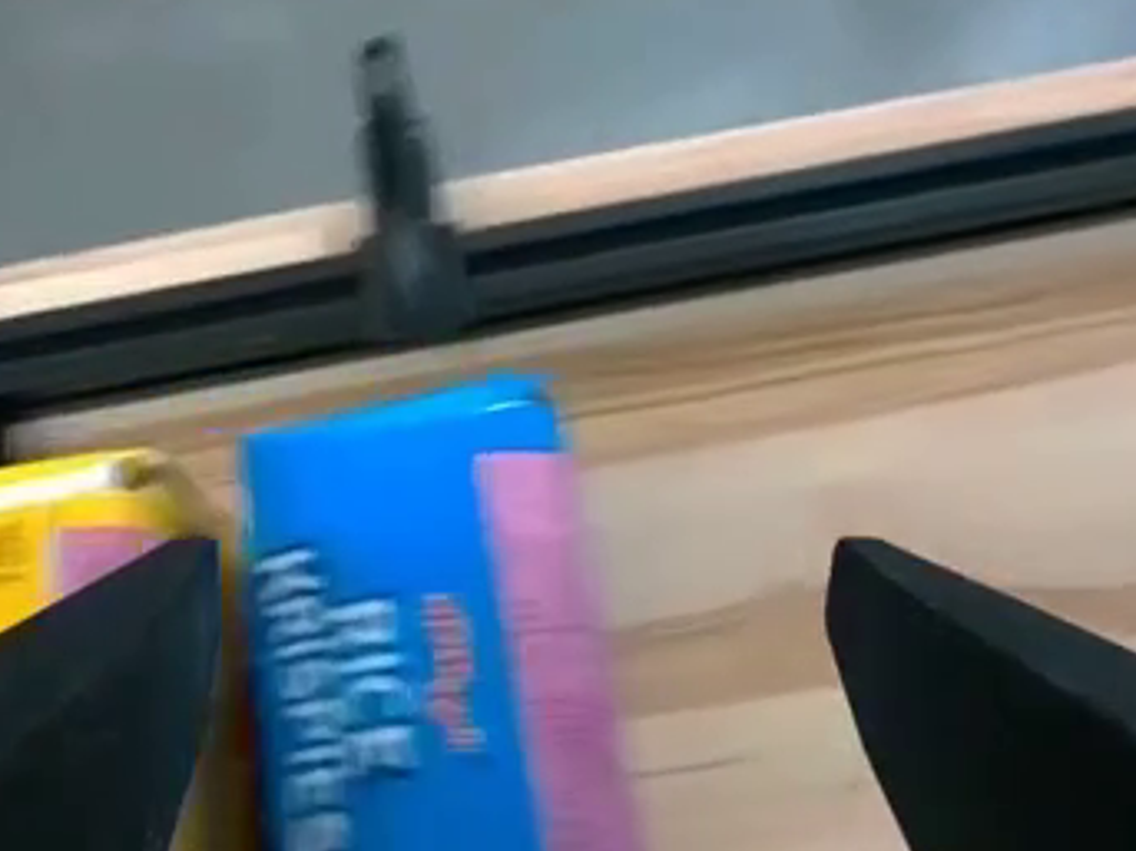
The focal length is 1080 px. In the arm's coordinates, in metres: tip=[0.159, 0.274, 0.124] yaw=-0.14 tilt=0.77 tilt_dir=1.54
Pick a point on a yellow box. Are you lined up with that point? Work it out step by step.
Yellow box: at (4, 538)
Where the gripper would land if lowered vertically: (542, 605)
Error right in the image: about -0.060 m
Error up in the image: about 0.008 m
Image right, in the arm's axes = (cos(yaw), sin(yaw)) = (cos(-0.14), sin(-0.14)) = (0.990, -0.140)
Image up, in the arm's axes = (-sin(yaw), cos(yaw)) = (0.140, 0.990)
Move = error right * image right + error up * image up = -0.060 * (0.990, -0.140) + 0.008 * (0.140, 0.990) = (-0.058, 0.016) m
Goal = tip + move = (0.159, 0.274) + (-0.058, 0.016) = (0.101, 0.290) m
Distance to move = sqrt((-0.058)^2 + 0.016^2) = 0.060 m
Lined up (within 0.02 m)? 0.060 >= 0.02, so no
